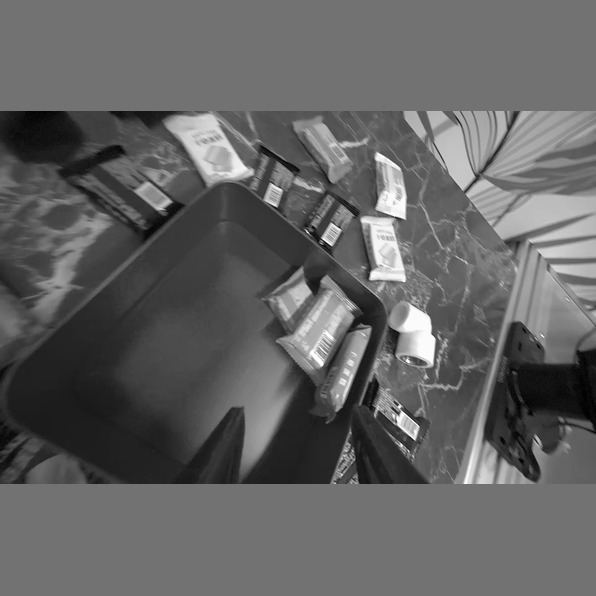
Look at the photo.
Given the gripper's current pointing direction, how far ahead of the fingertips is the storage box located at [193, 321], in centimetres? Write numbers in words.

nine centimetres

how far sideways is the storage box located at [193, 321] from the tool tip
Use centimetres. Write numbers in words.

left: nine centimetres

